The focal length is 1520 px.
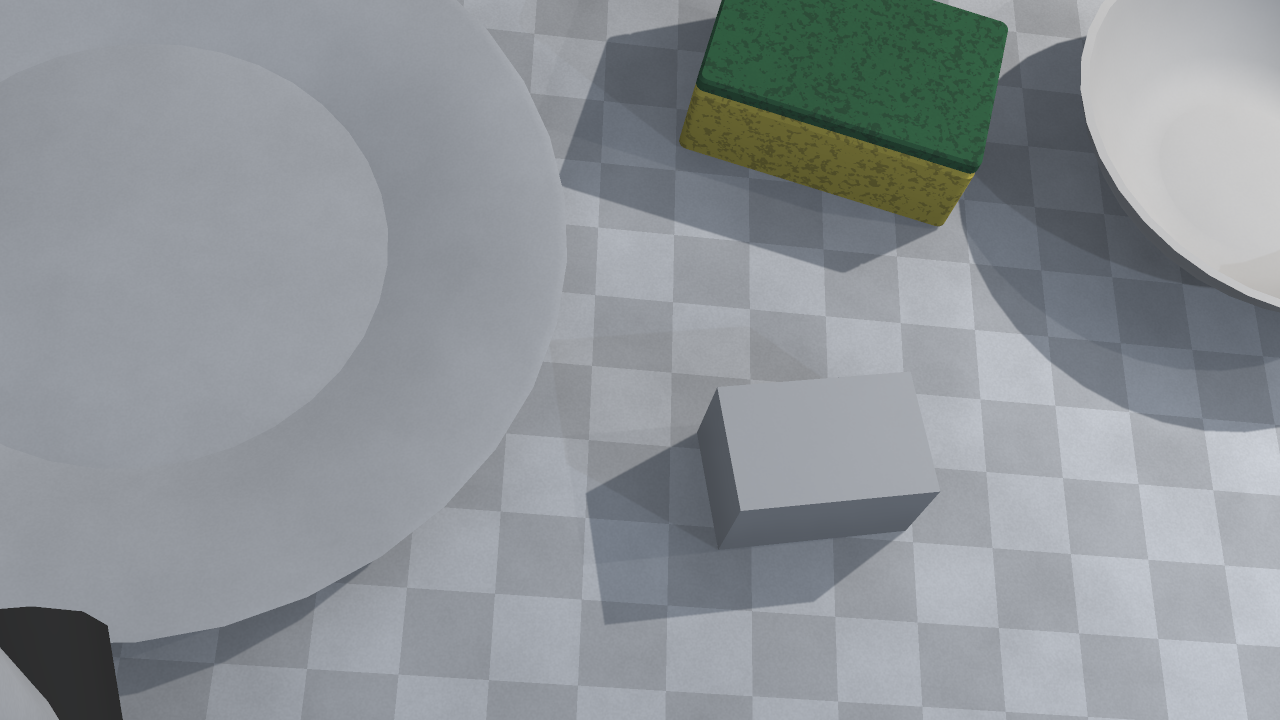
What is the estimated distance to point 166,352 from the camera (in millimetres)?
443

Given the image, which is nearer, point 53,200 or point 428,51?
point 53,200

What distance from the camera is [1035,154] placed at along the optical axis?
52.5 cm

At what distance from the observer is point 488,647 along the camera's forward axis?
423mm

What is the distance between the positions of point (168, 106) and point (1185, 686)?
1.171ft

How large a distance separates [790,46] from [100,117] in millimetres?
217

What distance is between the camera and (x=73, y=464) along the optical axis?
0.42m

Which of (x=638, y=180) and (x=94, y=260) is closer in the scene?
(x=94, y=260)

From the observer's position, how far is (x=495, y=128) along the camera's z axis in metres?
0.48

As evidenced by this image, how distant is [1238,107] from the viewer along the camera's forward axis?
1.778 feet

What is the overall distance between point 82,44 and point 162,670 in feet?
0.67

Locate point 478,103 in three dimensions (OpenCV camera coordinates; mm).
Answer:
(-51, -82, 483)

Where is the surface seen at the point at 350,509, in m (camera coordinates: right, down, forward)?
(-0.080, 0.041, 0.419)

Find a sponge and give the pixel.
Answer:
(851,97)

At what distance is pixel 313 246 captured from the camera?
1.525ft

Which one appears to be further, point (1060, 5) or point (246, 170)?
point (1060, 5)

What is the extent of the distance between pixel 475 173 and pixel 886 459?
0.510ft

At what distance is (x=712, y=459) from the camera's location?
443 millimetres
